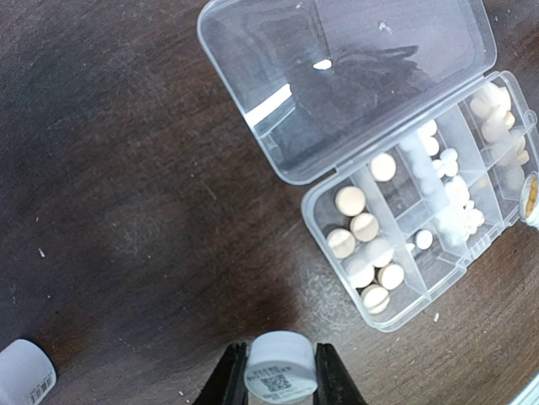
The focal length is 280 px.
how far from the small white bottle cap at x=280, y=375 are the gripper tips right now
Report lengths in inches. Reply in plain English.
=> The small white bottle cap at x=280, y=375 sits 0.6 inches from the gripper's fingertips.
